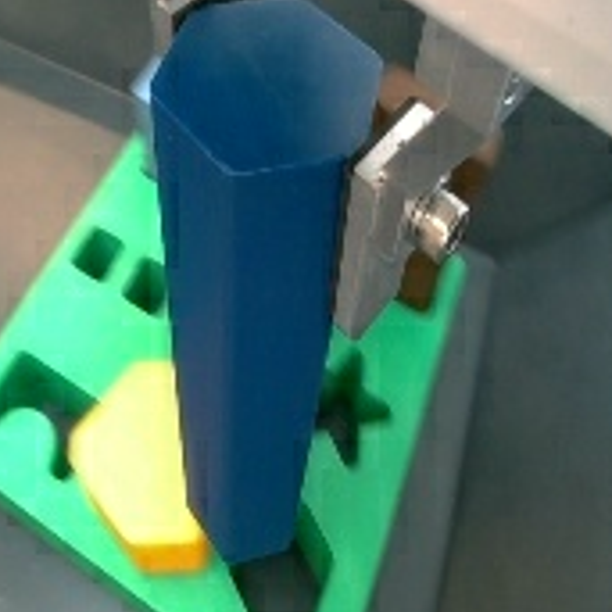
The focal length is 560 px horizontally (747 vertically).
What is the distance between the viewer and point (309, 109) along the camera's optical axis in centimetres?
12.2

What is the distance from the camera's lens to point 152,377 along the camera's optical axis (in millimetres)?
254

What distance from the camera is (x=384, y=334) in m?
0.34

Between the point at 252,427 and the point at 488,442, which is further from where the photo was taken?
the point at 488,442

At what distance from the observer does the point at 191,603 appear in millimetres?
263

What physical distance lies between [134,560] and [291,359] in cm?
14.2

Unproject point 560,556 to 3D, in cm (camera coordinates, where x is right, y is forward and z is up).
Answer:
(12.9, 29.3, -9.6)

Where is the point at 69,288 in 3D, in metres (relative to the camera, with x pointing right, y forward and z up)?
(-0.144, 0.328, 0.008)

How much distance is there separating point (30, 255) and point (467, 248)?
12.93 inches

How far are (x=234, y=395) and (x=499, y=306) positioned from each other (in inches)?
12.13

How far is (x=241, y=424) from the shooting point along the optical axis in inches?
6.29

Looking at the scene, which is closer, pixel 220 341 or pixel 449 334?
pixel 220 341

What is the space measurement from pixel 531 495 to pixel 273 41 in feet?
0.86

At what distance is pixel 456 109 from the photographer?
4.23 inches

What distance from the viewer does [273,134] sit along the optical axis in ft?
0.38

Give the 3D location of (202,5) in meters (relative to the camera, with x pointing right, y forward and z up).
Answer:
(-0.027, 0.144, 0.058)

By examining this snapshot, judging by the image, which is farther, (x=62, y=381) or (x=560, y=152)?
(x=560, y=152)

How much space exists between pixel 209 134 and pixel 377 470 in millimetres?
219

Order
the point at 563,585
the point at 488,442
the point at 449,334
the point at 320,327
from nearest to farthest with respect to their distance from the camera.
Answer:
1. the point at 320,327
2. the point at 563,585
3. the point at 488,442
4. the point at 449,334

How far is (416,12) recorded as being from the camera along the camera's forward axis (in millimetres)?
374

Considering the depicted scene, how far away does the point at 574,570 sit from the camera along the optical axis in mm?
285

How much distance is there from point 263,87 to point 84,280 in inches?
9.58

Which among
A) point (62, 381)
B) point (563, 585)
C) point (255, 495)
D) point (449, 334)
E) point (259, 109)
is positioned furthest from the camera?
point (449, 334)
